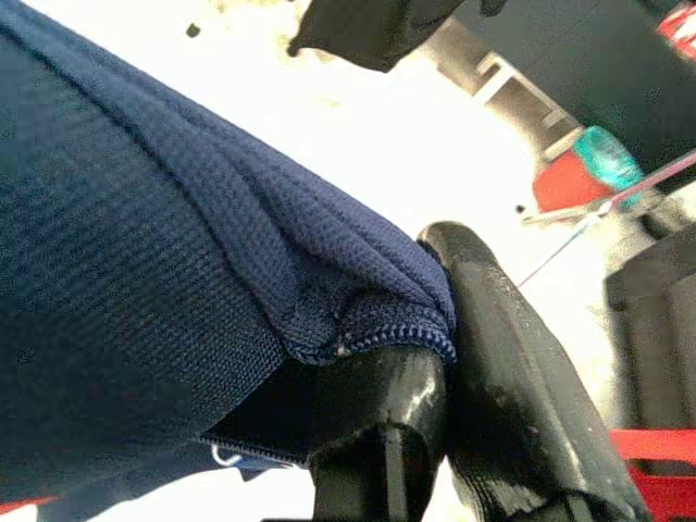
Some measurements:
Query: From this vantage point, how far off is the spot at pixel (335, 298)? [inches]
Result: Estimated at 2.5 inches.
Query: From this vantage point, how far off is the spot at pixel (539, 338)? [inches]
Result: Estimated at 2.4 inches.
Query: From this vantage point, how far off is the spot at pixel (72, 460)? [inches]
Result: Estimated at 2.5 inches.
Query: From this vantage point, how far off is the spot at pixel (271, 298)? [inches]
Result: Estimated at 2.4 inches.
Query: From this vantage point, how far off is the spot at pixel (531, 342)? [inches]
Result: Estimated at 2.3 inches.
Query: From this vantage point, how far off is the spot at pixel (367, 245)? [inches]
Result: Estimated at 2.4 inches.
